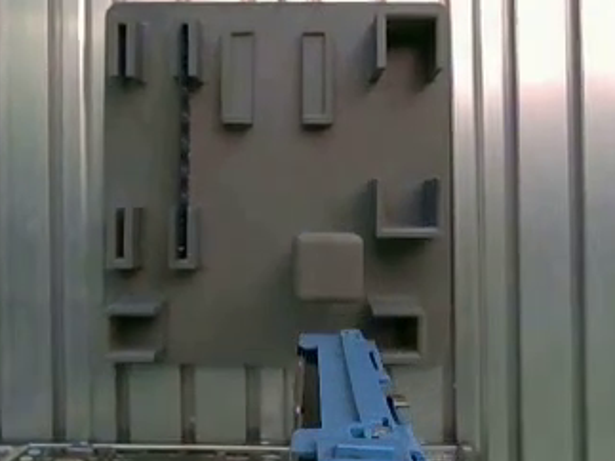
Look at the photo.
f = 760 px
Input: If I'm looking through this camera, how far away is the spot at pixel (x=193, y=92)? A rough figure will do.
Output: Around 44 cm.
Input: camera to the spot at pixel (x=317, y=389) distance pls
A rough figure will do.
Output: Depth: 21 cm.
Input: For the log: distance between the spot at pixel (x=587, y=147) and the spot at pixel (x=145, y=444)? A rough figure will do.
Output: About 32 cm apart.
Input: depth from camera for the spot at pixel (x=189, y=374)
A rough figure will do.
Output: The spot at pixel (x=189, y=374) sits about 46 cm away.
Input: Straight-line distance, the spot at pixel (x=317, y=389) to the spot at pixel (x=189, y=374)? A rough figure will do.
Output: Around 26 cm, point to point.
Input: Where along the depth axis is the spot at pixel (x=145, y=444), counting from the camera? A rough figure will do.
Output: About 46 cm.
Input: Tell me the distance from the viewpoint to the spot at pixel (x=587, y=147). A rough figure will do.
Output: I'd say 45 cm.
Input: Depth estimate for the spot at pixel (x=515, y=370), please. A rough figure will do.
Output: Looks like 46 cm.
